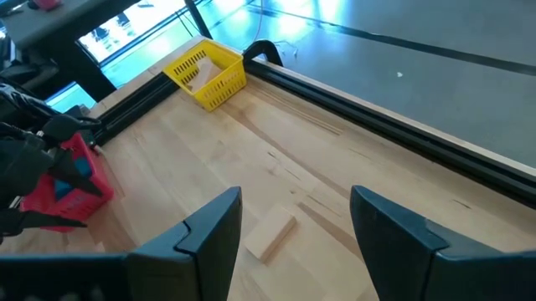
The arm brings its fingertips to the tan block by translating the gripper 0.014 m left, 0.136 m down and 0.149 m forward.
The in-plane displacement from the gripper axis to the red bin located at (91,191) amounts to 0.278 m left and 0.139 m down.
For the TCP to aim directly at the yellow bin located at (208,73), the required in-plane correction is 0.127 m left and 0.015 m up.
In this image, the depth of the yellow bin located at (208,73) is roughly 0.478 m.
